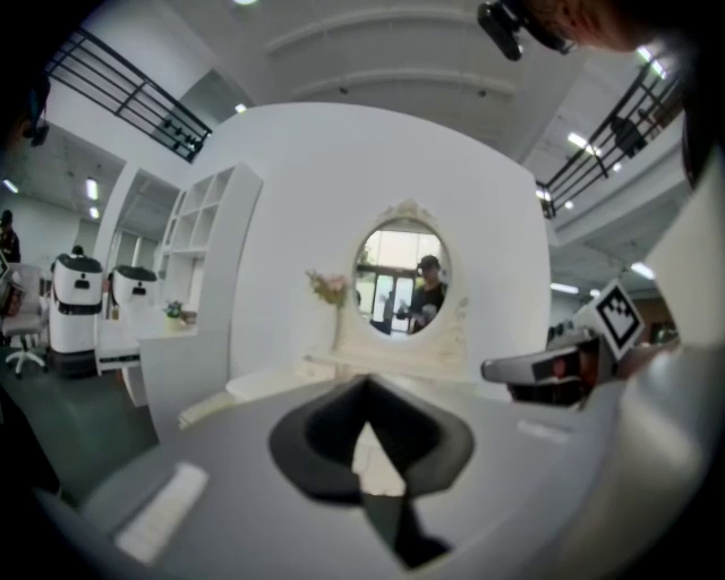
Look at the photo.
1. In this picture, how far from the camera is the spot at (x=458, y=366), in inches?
Roughly 25.9 inches from the viewpoint.
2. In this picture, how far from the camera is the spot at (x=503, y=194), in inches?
Roughly 27.3 inches from the viewpoint.
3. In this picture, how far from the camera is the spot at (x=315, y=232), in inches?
Roughly 35.1 inches from the viewpoint.
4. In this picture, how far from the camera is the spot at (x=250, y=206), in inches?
Roughly 39.6 inches from the viewpoint.
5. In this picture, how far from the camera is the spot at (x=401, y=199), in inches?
Roughly 30.8 inches from the viewpoint.
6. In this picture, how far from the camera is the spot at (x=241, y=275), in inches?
Roughly 39.1 inches from the viewpoint.
